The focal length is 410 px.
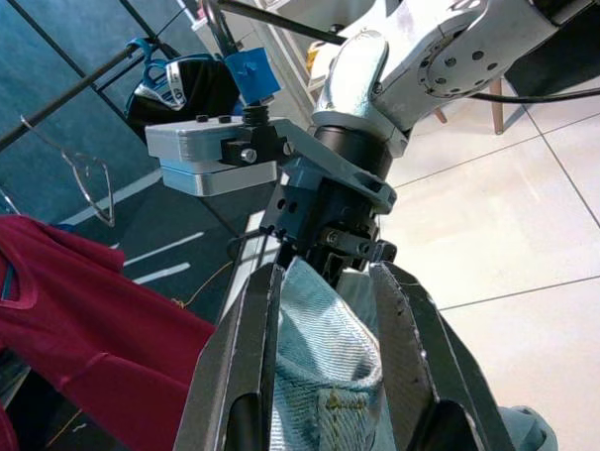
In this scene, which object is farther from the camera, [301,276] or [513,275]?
[513,275]

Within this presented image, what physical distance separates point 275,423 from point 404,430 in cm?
3.5

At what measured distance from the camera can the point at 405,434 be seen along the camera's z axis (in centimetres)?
7.3

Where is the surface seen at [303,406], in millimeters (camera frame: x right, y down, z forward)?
(1, 45, 99)

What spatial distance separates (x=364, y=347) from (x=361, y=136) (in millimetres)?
147

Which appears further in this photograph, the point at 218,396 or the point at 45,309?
the point at 45,309

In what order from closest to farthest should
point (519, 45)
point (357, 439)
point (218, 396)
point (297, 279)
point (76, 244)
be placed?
point (218, 396) → point (357, 439) → point (297, 279) → point (519, 45) → point (76, 244)

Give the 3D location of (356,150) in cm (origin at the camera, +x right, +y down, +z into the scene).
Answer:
(3.2, -4.2, 22.4)

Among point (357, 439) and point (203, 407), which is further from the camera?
point (357, 439)

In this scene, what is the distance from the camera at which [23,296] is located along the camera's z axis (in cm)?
55.1

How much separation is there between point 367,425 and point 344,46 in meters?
0.20

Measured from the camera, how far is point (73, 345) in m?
0.54

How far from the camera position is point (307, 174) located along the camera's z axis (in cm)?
20.0

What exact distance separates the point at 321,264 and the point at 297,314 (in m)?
0.08

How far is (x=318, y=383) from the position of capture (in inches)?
4.05

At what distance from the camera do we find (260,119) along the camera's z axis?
150 millimetres

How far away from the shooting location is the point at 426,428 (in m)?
0.07

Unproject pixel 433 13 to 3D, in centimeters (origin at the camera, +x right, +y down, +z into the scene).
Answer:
(6.5, -10.4, 19.4)

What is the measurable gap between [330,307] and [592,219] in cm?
106.0

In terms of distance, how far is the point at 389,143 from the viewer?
9.23 inches

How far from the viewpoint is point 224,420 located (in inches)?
2.48

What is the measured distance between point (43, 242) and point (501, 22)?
686mm

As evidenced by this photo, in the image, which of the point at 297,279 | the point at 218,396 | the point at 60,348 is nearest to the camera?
the point at 218,396
